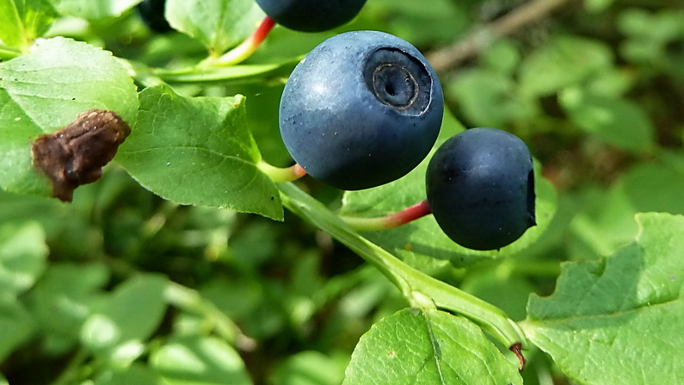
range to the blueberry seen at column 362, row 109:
4.7 cm.
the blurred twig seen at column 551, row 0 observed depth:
15.1 cm.
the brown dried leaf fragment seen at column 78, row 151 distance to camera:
4.8 cm.
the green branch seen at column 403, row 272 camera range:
5.5 cm.
